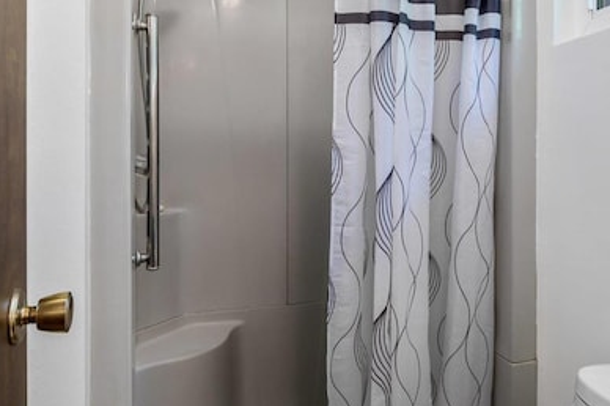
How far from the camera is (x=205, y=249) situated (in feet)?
6.56

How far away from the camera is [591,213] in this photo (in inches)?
45.1

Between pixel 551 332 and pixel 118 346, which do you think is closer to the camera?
pixel 118 346

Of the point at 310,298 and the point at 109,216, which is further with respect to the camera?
the point at 310,298

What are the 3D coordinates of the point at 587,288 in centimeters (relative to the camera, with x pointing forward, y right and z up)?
(117, 70, -21)

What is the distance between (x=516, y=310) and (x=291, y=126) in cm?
113

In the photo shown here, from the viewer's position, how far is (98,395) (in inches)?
42.4

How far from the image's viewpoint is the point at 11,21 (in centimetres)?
63

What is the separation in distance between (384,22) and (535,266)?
30.9 inches

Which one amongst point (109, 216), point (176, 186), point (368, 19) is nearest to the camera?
point (109, 216)

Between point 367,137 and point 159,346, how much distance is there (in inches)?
41.9

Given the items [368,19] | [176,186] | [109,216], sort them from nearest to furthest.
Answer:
[109,216] → [368,19] → [176,186]

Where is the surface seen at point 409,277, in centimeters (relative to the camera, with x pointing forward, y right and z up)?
(129, 28, -19)

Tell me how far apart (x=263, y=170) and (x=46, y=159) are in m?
1.13

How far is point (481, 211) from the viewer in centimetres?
133

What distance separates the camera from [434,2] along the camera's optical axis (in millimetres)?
1294

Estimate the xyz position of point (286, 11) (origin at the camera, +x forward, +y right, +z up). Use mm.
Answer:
(2004, -68, 776)

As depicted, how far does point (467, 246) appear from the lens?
4.37 feet

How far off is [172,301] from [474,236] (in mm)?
1175

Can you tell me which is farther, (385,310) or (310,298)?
(310,298)

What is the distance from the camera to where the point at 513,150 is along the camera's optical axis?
4.28ft

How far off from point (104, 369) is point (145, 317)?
80 cm

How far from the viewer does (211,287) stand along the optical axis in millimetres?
2009
